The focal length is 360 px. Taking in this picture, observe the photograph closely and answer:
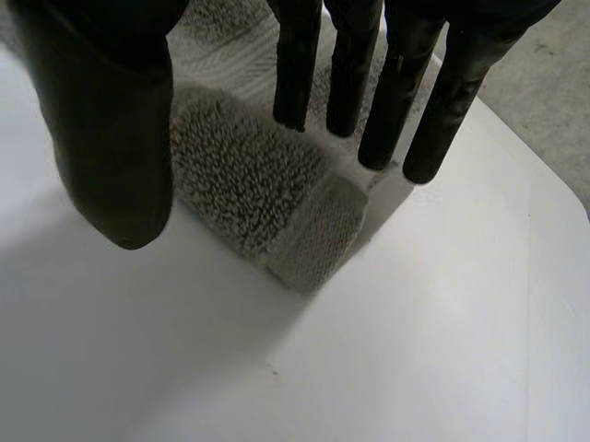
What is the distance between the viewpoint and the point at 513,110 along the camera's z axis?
60.3 cm

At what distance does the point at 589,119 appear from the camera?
55.8cm

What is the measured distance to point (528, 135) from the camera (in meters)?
0.606

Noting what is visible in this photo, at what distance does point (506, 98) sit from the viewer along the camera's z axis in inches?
23.66

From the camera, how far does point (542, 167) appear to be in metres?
0.574

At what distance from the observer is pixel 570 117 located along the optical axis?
0.569 metres

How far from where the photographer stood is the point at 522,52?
566 millimetres

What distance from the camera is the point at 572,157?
588 millimetres

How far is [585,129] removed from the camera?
565 mm
